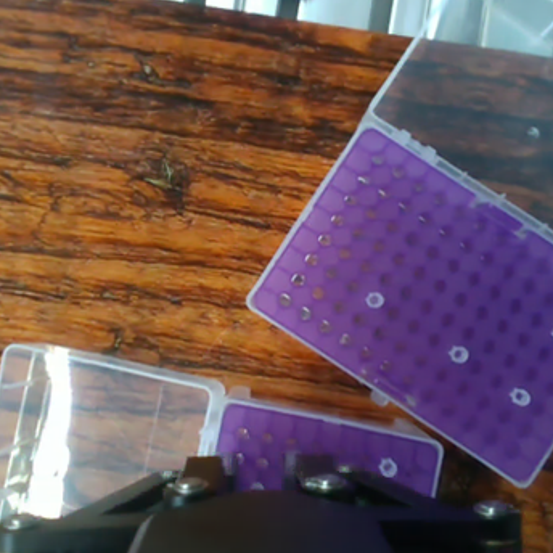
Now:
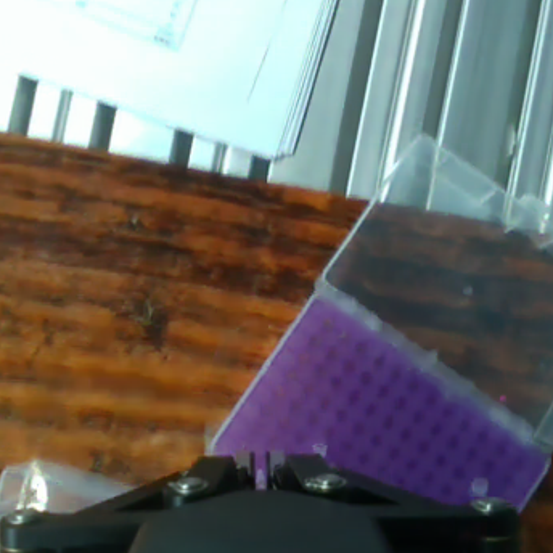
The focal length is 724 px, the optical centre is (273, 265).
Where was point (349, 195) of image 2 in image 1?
[392, 33]
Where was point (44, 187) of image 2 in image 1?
[42, 33]
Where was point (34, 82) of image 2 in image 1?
out of view
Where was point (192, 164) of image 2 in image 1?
[210, 2]
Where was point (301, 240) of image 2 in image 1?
[338, 86]
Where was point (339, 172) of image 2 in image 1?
[380, 8]
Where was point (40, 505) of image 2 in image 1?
[53, 390]
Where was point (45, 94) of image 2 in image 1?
out of view
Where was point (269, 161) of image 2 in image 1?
out of view
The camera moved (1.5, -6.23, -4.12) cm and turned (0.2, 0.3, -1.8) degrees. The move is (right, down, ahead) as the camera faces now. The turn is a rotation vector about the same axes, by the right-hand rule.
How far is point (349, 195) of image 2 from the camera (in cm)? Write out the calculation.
Same point in image 1: (392, 33)
Lens distortion: small
Corrected for the turn = (392, 33) rotated by (-0.2, -0.3, 1.8) degrees = (395, 40)
Parallax in y = 40 - 195 = -155 px
Pixels from centre = 40 - 265 = -225 px
Depth = (focal length * move down - pixels from centre * move ahead) / parallax = (724 * (-6.23) - (-225) * (-4.12)) / (-155) = (-4510.52 - 927) / (-155) = -5437.52 / (-155) = 35.1 cm
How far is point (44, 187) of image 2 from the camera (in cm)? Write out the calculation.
Same point in image 1: (42, 33)
Lens distortion: small
Corrected for the turn = (42, 33) rotated by (-0.2, -0.3, 1.8) degrees = (45, 28)
Parallax in y = 28 - 187 = -159 px
Pixels from centre = 28 - 265 = -237 px
Depth = (focal length * move down - pixels from centre * move ahead) / parallax = (724 * (-6.23) - (-237) * (-4.12)) / (-159) = (-4510.52 - 976.44) / (-159) = -5486.96 / (-159) = 34.5 cm
